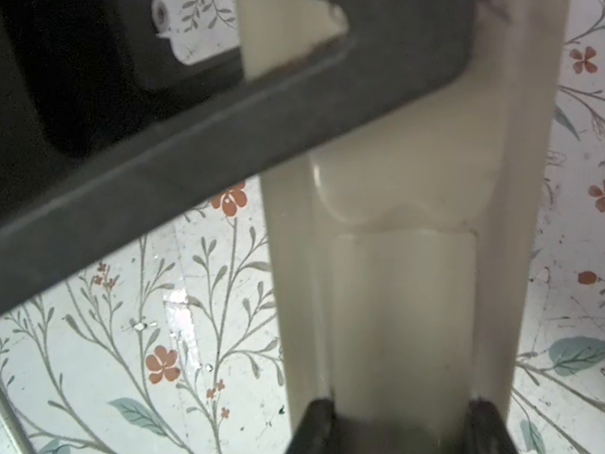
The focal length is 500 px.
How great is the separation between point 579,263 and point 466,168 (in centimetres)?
17.2

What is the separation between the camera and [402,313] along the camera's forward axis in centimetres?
8.4

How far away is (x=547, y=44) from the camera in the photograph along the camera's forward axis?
65mm

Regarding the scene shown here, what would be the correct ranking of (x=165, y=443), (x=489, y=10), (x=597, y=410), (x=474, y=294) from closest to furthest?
(x=489, y=10) → (x=474, y=294) → (x=597, y=410) → (x=165, y=443)

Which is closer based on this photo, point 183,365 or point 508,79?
point 508,79

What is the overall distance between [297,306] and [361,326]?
1.5 cm

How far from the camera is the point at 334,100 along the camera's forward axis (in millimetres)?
61

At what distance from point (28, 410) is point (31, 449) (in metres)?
0.015

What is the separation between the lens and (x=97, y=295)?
0.272 meters

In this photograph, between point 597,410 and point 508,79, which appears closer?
point 508,79

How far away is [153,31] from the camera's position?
0.334ft

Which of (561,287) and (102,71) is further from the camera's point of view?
(561,287)

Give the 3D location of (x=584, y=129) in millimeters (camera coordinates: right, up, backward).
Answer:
(133, 42, -213)

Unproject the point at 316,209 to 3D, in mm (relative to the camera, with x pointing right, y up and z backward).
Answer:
(3, 3, -82)

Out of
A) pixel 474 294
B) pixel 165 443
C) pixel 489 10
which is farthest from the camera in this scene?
pixel 165 443

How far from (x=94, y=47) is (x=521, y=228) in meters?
0.078

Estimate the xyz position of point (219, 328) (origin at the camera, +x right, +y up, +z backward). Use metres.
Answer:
(-0.035, -0.041, -0.254)

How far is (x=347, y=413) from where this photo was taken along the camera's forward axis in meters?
0.091

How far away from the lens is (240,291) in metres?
0.253

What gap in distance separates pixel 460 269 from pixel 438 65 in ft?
0.113

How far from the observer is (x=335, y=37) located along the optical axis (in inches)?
2.41

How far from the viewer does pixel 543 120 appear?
0.236ft

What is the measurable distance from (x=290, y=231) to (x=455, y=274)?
0.029 meters
